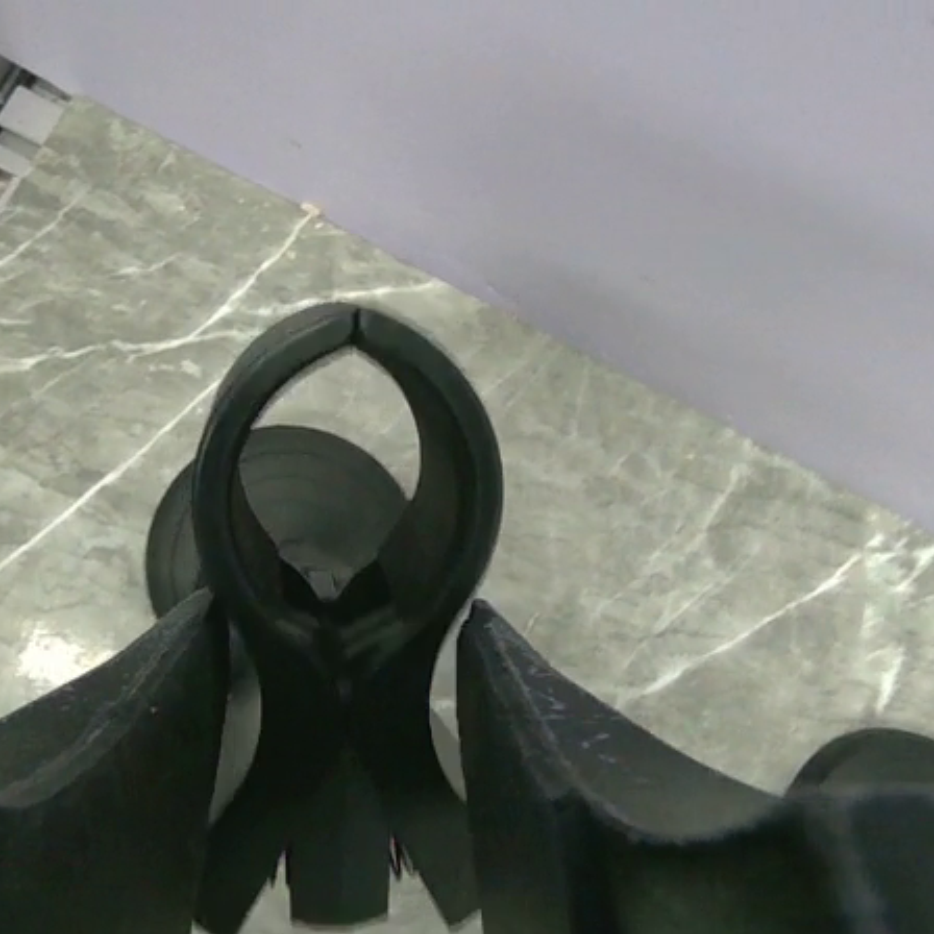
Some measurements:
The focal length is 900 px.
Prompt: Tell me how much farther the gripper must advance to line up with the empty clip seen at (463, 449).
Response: ~0.2 in

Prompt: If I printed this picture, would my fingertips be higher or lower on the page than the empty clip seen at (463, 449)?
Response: lower

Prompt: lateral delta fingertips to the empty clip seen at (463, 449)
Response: 0.7 in right

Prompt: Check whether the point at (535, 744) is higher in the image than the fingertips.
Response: no

